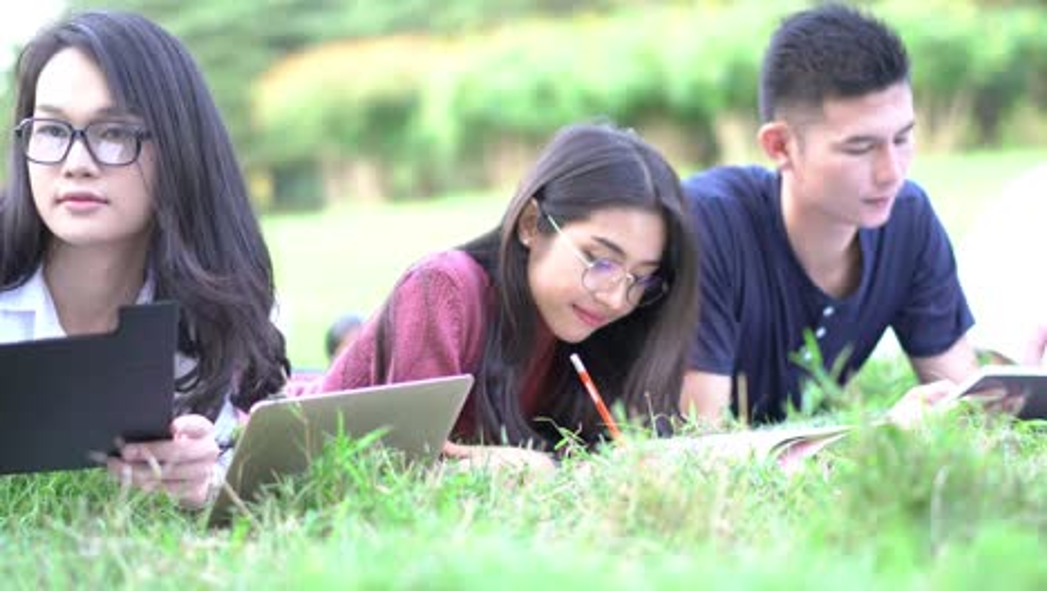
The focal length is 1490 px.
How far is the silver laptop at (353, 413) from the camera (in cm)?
194.2
